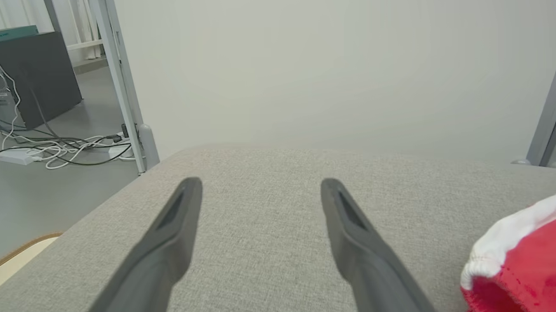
Q1. Taking 50 inches as the threshold, is pixel x=142, y=59 beyond it from the camera? (yes/no)
A1. No

Q2. distance camera pixel x=413, y=37
Give it in inches. A rough figure will do.
A2. 24 inches

Q3. How far does the camera sit from pixel x=148, y=56? Give it in inches. A rough figure will do.
A3. 33 inches

Q4. I'd like the distance from the camera to pixel x=13, y=227. Give it in inches. A rough figure will do.
A4. 40 inches

Q5. Tell me the distance between the camera and pixel x=263, y=39. Give it in inches. A rough figure will do.
A5. 28 inches

Q6. depth check: pixel x=67, y=219 vs pixel x=280, y=150, which is farther
A6. Pixel x=67, y=219

Q7. How far apart are pixel x=13, y=227 and pixel x=148, y=56 in real space, point to point? Give it in inches. A rough figure will do.
A7. 30 inches

Q8. how far is it pixel x=142, y=59 to pixel x=413, y=37
Give it in inches. A rough figure will do.
A8. 27 inches

